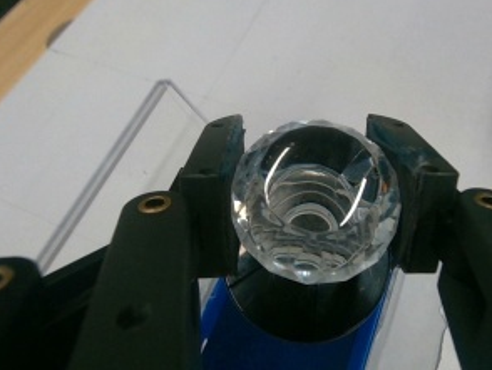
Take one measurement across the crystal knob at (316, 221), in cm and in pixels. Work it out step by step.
True size ~ 4.2 cm
Edge pixels: (316, 121), (316, 282)
Size in the image = 282 - 121 = 161 px
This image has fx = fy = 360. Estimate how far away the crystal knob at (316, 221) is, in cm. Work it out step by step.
Depth = focal length * true size / size in the image = 360 * 4.2 / 161 = 9.4 cm
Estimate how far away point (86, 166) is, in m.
0.246
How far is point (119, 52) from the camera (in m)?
0.290
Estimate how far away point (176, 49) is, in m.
0.286
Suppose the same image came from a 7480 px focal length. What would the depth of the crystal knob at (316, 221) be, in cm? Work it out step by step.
Depth = focal length * true size / size in the image = 7480 * 4.2 / 161 = 195.1 cm
